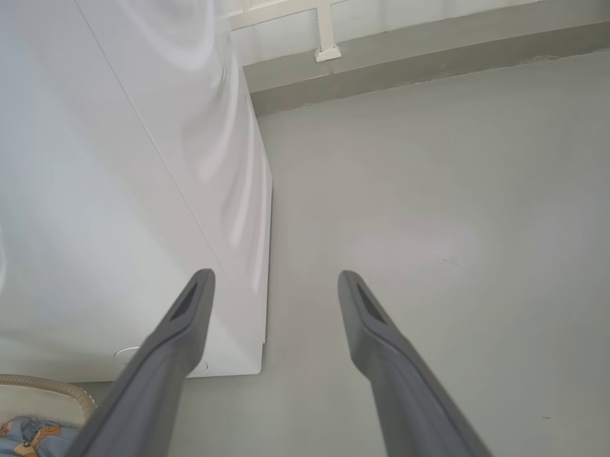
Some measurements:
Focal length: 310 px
As far as I can tell, the white washing machine at (x=83, y=209) is eighteen centimetres from the camera.
In the comparison between the surface at (x=566, y=422) and the white bracket at (x=324, y=32), the closer to the camera is the surface at (x=566, y=422).
The range offset of the surface at (x=486, y=234) beyond the surface at (x=95, y=28) is thirty-six centimetres.
In this image, the depth of the surface at (x=592, y=376) is roughly thirty-six centimetres.
